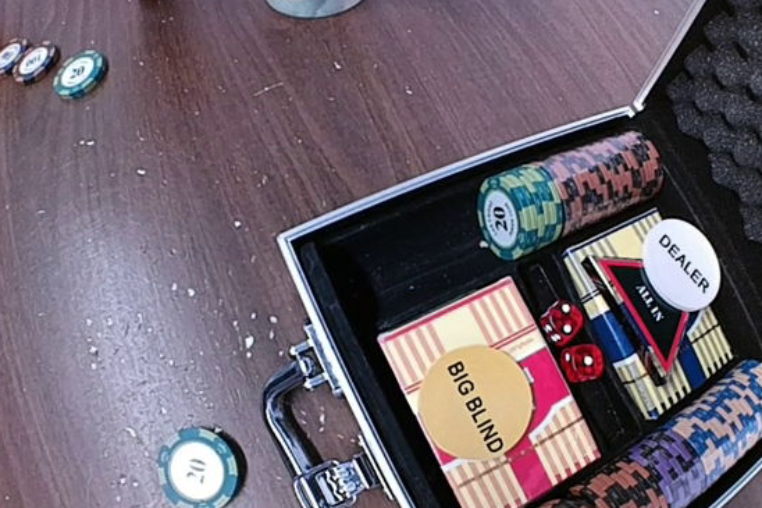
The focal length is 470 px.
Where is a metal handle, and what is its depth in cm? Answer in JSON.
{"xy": [313, 473], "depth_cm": 18.4}
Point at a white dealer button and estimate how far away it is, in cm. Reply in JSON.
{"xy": [680, 265], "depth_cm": 20.1}
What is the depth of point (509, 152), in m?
0.22
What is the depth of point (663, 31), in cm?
30.6
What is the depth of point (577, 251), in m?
0.21
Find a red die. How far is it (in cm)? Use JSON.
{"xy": [563, 320], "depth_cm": 20.8}
